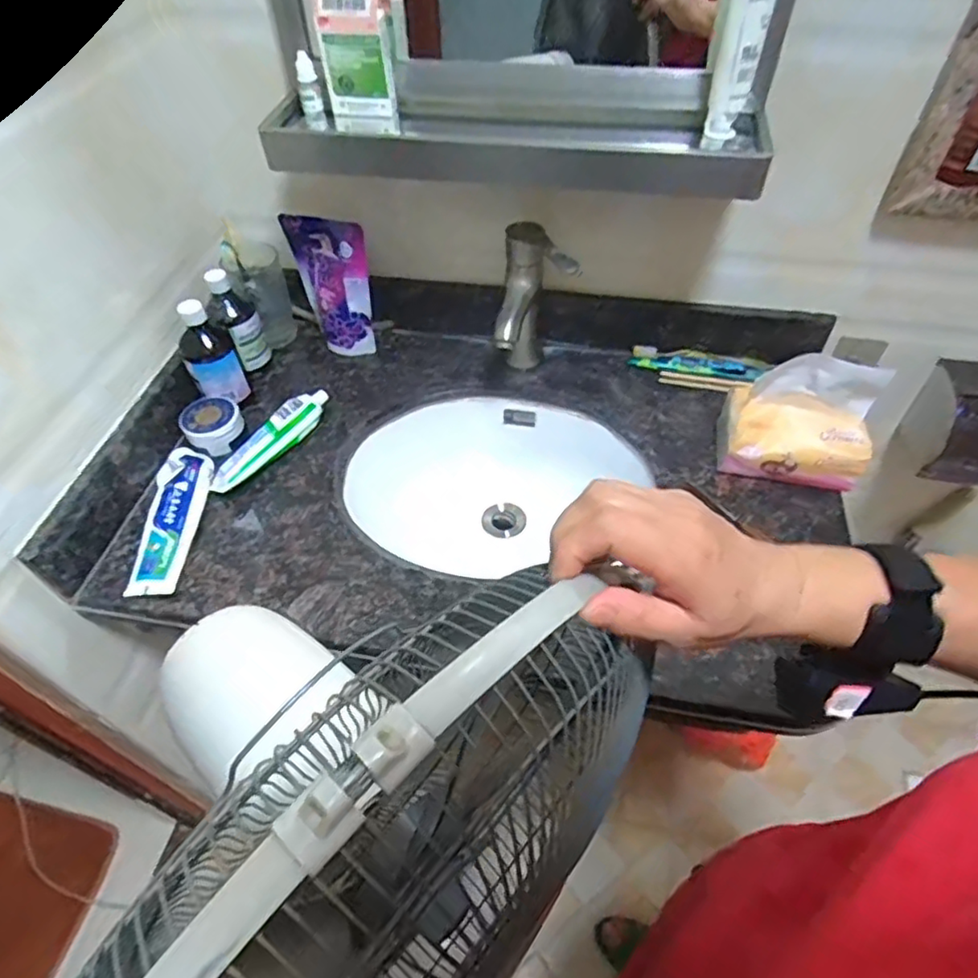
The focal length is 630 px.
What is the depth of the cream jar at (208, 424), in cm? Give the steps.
Endpoints: (178, 426), (245, 426)
Real size ≈ 8.2 cm
Size in pixels = 245 - 178 = 67 px
Distance from the camera = focal length · real size / size in pixels = 630 · 8.2 / 67 = 77.1 cm
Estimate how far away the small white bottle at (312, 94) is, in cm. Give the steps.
Endpoints: (302, 50), (316, 129)
Real size ≈ 8.6 cm
Size in pixels = √((316 - 302)² + (129 - 50)²) = 80 px
Distance from the camera = focal length · real size / size in pixels = 630 · 8.6 / 80 = 67.7 cm
